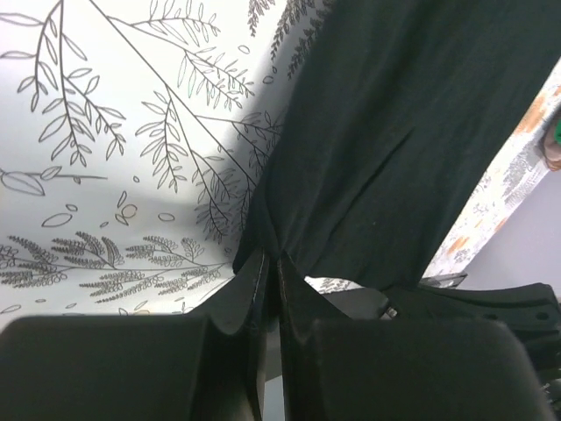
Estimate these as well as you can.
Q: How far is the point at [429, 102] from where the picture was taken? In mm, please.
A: about 200 mm
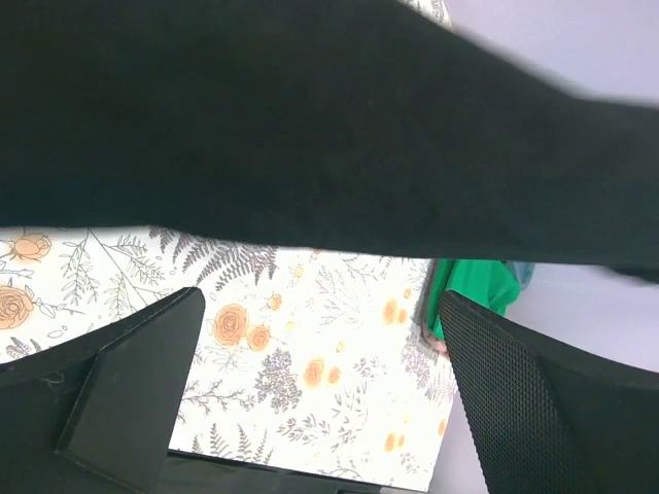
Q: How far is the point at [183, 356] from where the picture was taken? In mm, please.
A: about 132 mm
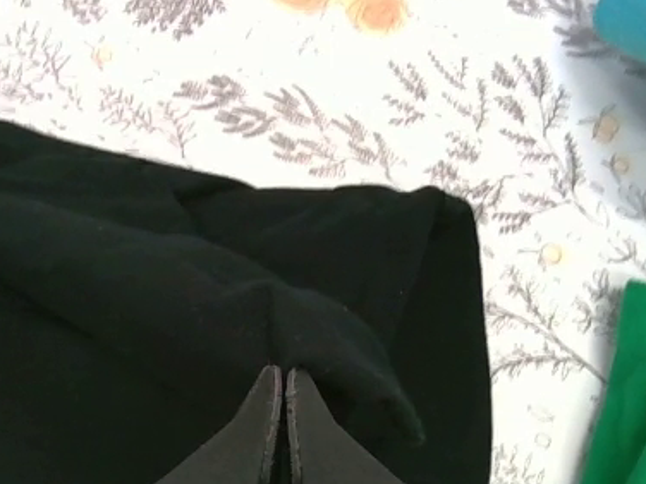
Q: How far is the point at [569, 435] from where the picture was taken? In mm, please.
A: about 281 mm
